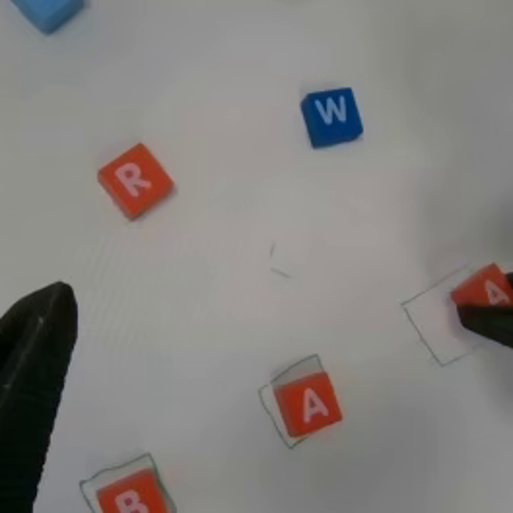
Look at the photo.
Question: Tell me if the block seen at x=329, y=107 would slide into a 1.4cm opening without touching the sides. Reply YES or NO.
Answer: NO

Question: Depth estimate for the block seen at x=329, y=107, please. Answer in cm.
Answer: Estimated at 37.6cm.

